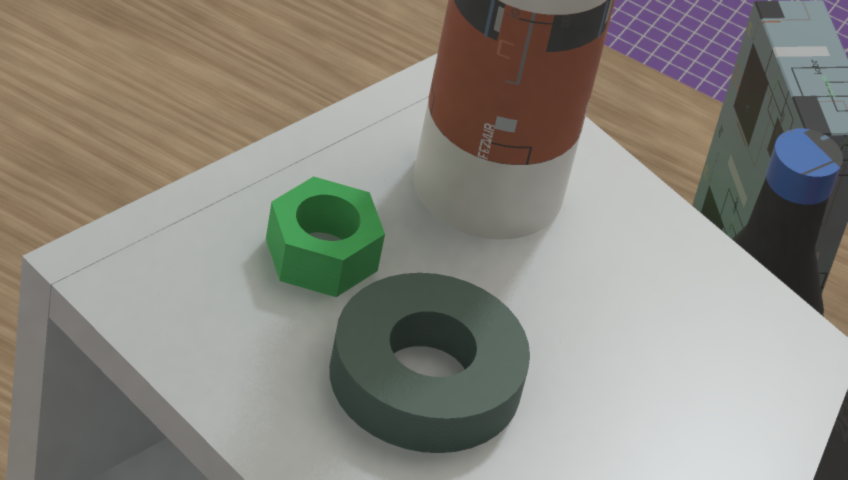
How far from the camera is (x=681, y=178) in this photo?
1.57 m

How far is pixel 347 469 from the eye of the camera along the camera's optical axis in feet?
3.33

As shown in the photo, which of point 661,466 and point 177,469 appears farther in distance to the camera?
point 177,469

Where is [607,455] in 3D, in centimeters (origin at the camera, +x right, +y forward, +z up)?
(6.6, 103.9, -7.8)

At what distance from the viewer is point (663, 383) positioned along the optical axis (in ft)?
3.50

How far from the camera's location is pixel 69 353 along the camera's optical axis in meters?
1.09

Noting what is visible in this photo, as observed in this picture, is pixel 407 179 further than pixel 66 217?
No

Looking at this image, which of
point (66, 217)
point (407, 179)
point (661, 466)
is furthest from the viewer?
point (66, 217)

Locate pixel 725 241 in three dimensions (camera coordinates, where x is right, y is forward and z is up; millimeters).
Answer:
(118, 1127, -1)

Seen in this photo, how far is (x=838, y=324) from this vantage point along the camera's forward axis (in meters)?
1.50

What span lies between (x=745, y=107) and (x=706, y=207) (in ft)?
0.26

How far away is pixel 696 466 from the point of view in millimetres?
1041

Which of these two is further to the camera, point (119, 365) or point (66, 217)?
point (66, 217)

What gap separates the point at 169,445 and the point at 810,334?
27.1 centimetres

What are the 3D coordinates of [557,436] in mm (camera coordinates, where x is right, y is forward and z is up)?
(48, 1042, -71)

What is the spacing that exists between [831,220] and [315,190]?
0.37 m

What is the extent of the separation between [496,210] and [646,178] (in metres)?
0.08

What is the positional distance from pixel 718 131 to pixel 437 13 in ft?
0.82

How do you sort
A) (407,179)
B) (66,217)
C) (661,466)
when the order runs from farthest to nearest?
(66,217) → (407,179) → (661,466)

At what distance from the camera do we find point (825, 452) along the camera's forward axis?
2.781 feet

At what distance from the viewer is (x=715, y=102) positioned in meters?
1.61

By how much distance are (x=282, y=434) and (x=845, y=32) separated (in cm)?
206.6

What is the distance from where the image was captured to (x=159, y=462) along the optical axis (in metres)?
1.18
